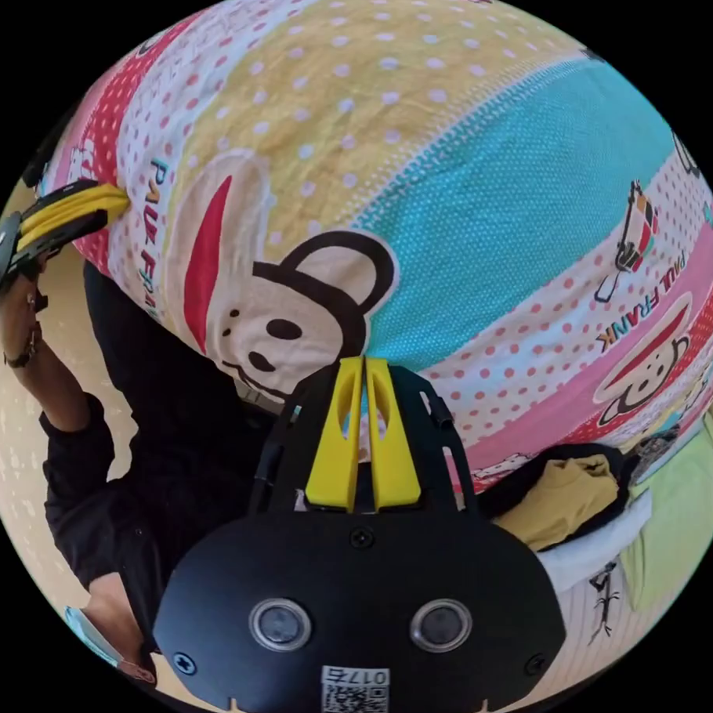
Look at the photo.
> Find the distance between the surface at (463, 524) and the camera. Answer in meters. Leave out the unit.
0.042
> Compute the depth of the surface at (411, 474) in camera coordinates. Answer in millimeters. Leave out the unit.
63
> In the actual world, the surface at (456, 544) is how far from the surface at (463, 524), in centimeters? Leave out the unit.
0.6
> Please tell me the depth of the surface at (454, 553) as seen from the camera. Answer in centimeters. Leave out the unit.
3.6
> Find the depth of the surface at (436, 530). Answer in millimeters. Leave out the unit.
42
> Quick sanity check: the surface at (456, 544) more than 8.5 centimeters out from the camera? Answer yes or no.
no
